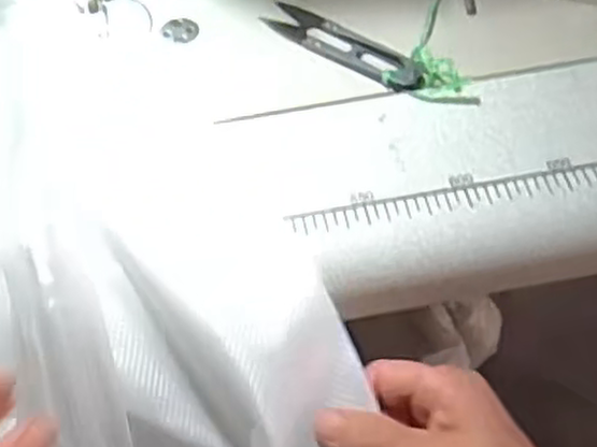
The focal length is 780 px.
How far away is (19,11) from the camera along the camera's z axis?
1.379 feet

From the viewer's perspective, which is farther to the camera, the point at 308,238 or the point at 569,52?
the point at 569,52

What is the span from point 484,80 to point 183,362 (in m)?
0.215

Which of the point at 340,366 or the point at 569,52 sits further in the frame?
the point at 569,52

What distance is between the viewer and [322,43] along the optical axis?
429 millimetres

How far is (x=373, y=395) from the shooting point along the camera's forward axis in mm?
346

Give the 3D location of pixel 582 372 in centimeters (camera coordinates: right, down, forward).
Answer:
(26.5, 13.9, 73.1)

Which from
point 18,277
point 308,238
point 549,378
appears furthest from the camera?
point 549,378

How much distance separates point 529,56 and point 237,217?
18.8cm

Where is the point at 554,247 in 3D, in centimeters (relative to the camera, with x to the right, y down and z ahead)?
(12.1, 1.1, 37.0)

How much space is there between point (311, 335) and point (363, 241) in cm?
5.3

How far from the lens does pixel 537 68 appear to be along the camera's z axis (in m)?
0.417

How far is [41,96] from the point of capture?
1.292 feet

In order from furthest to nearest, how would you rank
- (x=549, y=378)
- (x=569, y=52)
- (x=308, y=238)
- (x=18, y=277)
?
(x=549, y=378) → (x=569, y=52) → (x=308, y=238) → (x=18, y=277)

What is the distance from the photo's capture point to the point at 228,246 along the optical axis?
362mm

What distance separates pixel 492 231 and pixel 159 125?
0.176 m

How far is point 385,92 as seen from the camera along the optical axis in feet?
1.347

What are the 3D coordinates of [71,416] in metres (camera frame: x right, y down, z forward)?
(-0.093, 0.079, 0.319)

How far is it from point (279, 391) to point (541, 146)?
0.588 feet

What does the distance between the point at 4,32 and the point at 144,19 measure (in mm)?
77

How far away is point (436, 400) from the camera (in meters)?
0.331

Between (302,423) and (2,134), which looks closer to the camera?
(302,423)

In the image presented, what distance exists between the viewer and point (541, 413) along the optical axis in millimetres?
730
